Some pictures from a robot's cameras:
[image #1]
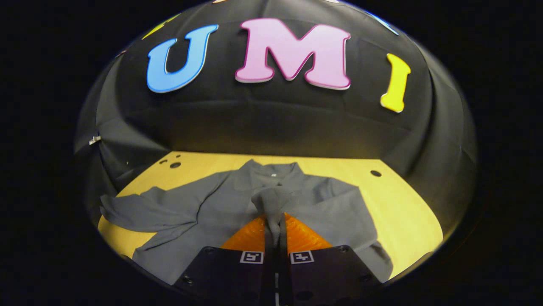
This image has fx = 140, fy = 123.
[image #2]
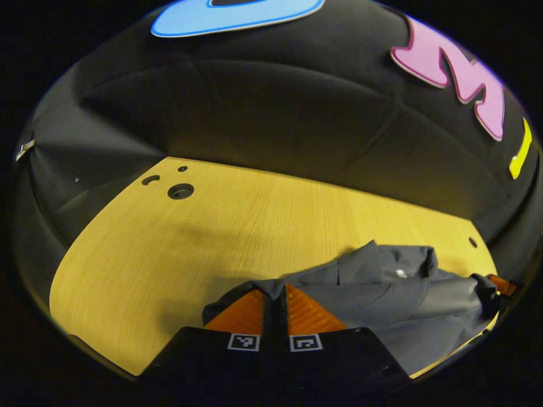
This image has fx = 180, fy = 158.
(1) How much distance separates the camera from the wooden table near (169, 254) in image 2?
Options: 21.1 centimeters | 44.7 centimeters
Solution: 21.1 centimeters
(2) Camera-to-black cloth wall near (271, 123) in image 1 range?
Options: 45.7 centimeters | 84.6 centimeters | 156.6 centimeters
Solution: 45.7 centimeters
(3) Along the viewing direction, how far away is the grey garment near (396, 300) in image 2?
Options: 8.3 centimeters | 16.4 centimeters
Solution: 16.4 centimeters
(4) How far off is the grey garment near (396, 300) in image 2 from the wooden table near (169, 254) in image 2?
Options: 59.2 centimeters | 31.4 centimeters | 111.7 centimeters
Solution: 31.4 centimeters
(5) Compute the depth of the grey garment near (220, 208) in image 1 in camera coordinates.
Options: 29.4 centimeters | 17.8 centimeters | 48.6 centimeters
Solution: 29.4 centimeters
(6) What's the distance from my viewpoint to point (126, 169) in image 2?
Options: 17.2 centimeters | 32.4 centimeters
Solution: 32.4 centimeters
